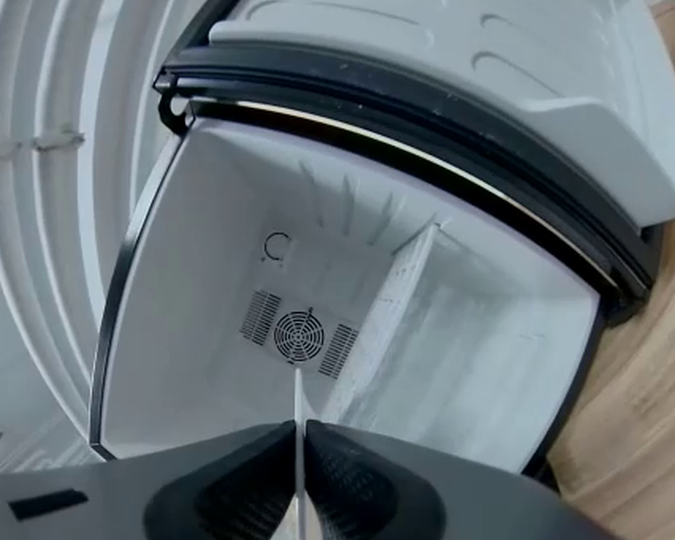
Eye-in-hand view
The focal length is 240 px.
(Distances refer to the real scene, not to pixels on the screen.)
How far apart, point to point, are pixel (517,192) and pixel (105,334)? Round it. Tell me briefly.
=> The distance of pixel (517,192) from pixel (105,334) is about 14 in.
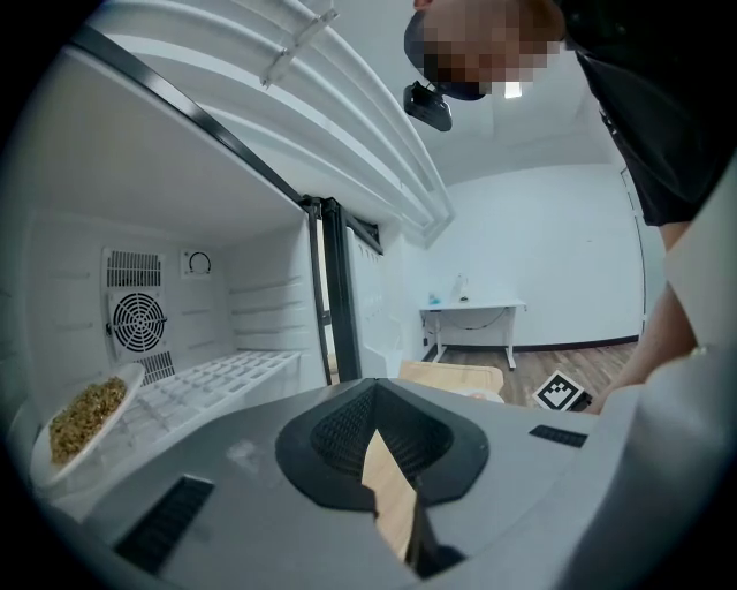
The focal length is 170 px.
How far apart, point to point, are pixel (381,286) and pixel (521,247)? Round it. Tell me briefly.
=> The distance of pixel (381,286) from pixel (521,247) is about 91 in.
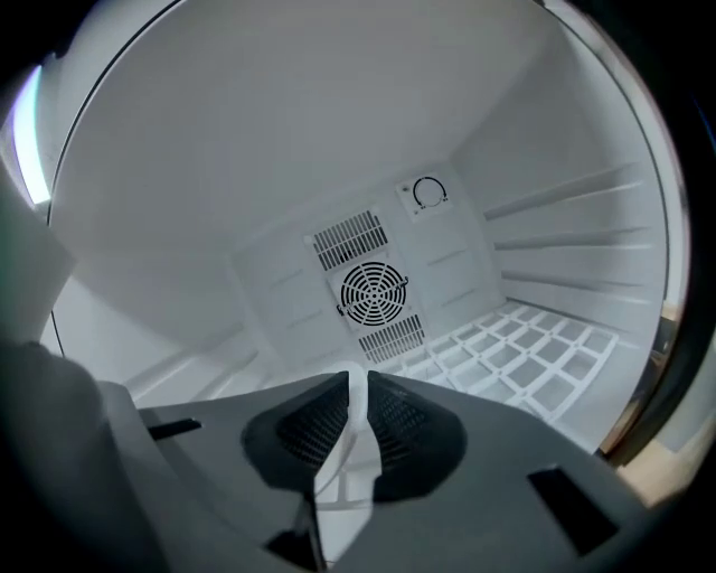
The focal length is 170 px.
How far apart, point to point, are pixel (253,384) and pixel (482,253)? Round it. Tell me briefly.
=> The distance of pixel (253,384) from pixel (482,253) is about 14 in.
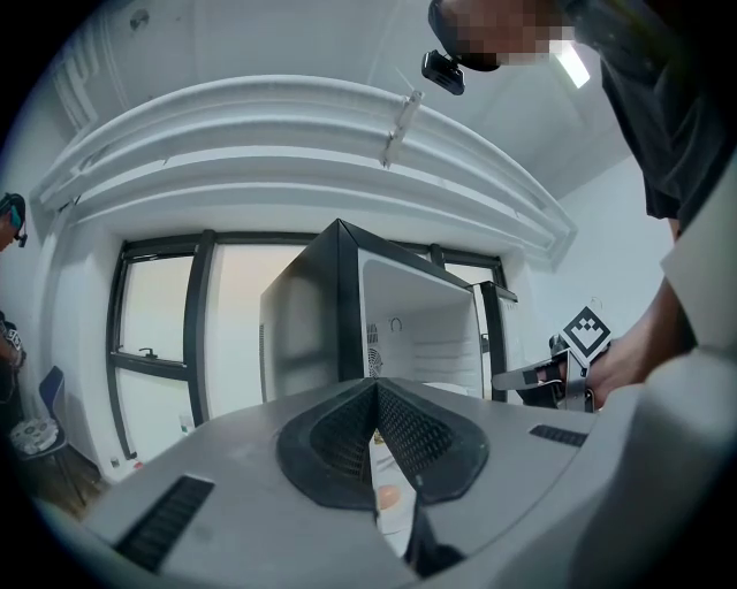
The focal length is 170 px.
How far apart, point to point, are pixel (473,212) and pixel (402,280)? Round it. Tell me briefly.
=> The distance of pixel (473,212) from pixel (402,280) is about 57 in.
